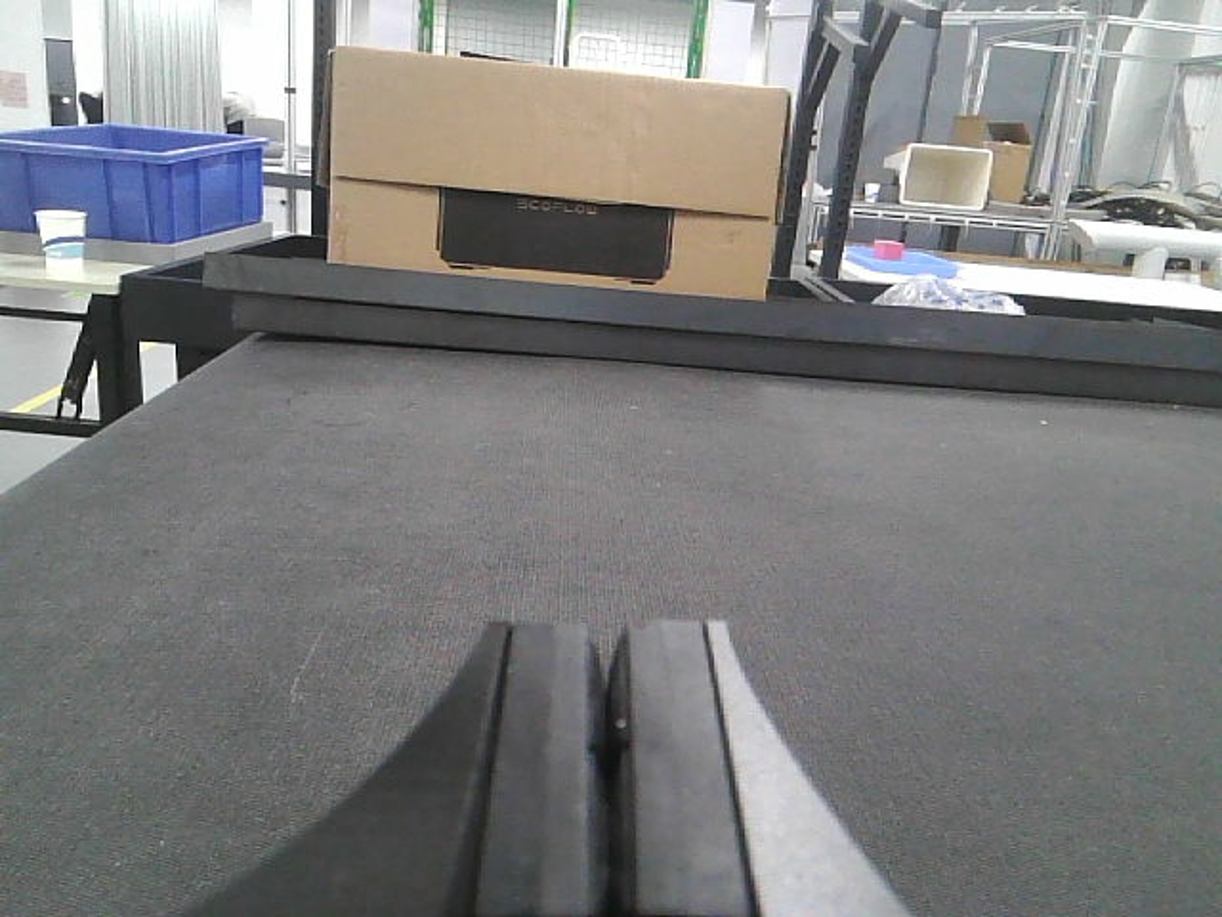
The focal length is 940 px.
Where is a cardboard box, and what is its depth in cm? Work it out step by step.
Position in the image: (554, 170)
Endpoints: (331, 153), (777, 198)
Span in pixels = √((777 - 331)² + (198 - 153)²) = 448 px
True span ≈ 45.6 cm
Depth = focal length × true span / span in pixels = 940 × 45.6 / 448 = 95.7 cm
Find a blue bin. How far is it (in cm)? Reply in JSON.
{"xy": [132, 184], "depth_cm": 148.1}
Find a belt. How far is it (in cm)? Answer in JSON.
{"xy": [575, 478], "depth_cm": 65.9}
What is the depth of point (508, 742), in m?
0.09
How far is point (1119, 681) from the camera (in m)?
0.46
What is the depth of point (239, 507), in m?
0.57
